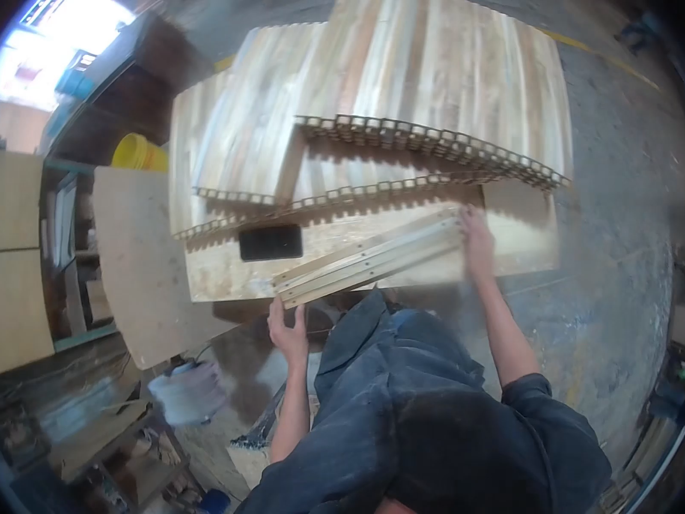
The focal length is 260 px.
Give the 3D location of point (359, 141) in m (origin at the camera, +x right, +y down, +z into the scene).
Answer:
(0.034, -0.225, 0.479)

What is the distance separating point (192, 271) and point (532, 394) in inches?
31.40

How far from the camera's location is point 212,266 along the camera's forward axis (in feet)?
2.076

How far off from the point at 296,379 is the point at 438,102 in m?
0.582

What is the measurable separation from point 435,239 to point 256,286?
0.429m

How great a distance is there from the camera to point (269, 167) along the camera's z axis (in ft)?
1.417

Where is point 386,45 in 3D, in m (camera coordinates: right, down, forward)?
(0.083, -0.403, 0.377)

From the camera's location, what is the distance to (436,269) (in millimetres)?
562

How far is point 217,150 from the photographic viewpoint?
0.451 m

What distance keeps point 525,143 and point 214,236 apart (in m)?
0.718

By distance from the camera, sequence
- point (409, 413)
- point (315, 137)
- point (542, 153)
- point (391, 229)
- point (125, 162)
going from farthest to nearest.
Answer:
point (125, 162) → point (391, 229) → point (315, 137) → point (542, 153) → point (409, 413)

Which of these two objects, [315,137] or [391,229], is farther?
[391,229]

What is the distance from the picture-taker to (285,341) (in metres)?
0.520

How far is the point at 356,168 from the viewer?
494 mm

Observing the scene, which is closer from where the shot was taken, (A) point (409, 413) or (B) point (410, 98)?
(A) point (409, 413)

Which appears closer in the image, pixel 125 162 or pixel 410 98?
pixel 410 98

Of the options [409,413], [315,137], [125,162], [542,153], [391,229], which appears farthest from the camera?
[125,162]

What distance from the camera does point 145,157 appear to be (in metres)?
1.321

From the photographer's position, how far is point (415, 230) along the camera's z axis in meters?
0.547

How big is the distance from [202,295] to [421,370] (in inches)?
22.80

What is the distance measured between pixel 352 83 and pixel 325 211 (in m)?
0.284

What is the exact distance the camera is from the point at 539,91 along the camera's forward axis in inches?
13.39

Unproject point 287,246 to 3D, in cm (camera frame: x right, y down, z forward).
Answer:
(-12.7, -2.4, 59.7)
